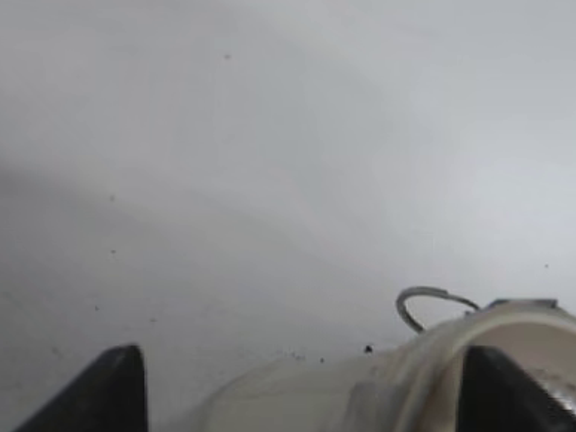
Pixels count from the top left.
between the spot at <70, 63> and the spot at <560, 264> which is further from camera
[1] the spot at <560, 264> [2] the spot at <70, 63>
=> 1
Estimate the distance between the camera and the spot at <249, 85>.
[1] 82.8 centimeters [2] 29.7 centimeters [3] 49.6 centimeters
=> 2
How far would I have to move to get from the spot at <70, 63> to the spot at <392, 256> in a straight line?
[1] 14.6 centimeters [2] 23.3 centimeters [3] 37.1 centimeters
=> 1
